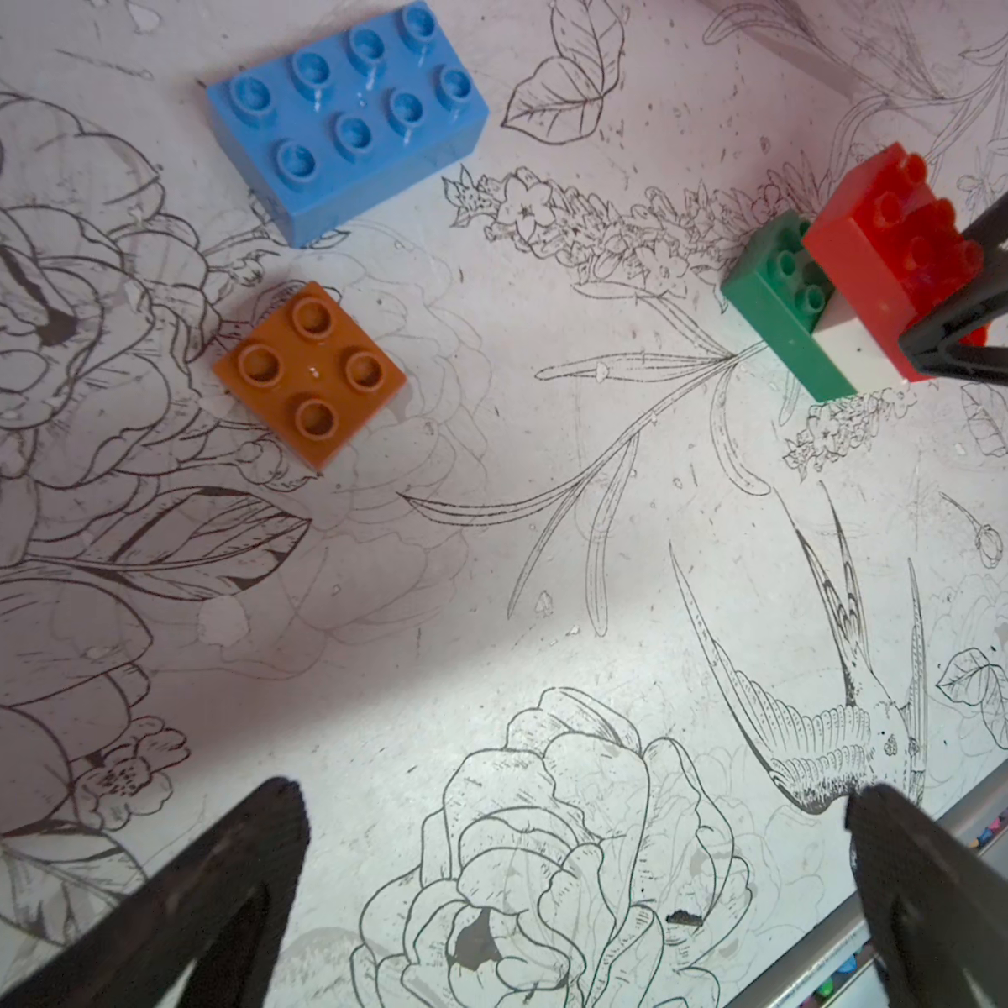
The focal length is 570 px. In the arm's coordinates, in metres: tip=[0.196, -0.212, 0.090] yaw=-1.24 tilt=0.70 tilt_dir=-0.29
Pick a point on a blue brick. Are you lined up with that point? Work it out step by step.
Blue brick: at (346, 114)
Going straight down, the gripper lands at: (461, 696)
Offset right in the picture ≈ -0.037 m
Offset up in the picture ≈ 0.142 m
Picture right, in the arm's axes = (cos(yaw), sin(yaw)) = (cos(-1.24), sin(-1.24)) = (0.325, -0.946)
Picture up, in the arm's axes = (-sin(yaw), cos(yaw)) = (0.946, 0.325)
Move = offset right × picture right + offset up × picture up = -0.037 × (0.325, -0.946) + 0.142 × (0.946, 0.325) = (0.122, 0.081) m
Goal = tip + move = (0.196, -0.212) + (0.122, 0.081) = (0.318, -0.131) m
Length of the move = √(0.122² + 0.081²) = 0.146 m
Lined up (within 0.02 m)? 0.146 ≥ 0.02, so no
